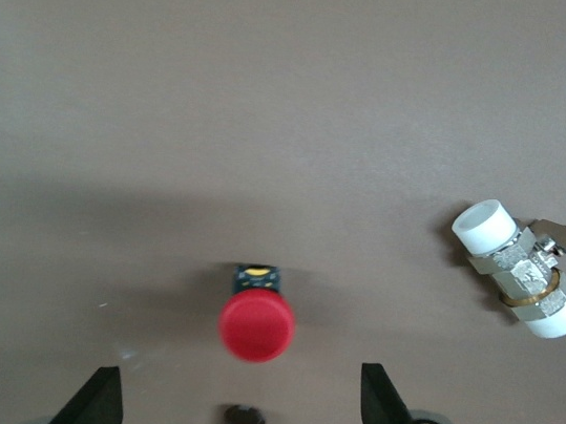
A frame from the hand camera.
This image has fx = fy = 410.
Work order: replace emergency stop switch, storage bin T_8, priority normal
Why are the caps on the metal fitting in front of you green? They aren't green; they're white.
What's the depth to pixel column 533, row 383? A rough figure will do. 30 centimetres.
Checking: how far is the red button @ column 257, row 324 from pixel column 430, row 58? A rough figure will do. 21 centimetres.
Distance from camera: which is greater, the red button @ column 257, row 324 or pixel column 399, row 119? Pixel column 399, row 119.
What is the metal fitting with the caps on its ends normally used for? It is normally used to connect pipes or tubing so fluid or gas can pass through.
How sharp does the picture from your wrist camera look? Slightly soft and grainy
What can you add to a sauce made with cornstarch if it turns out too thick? A little water or stock
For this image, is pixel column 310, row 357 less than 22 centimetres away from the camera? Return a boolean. False
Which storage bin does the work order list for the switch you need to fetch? T_8
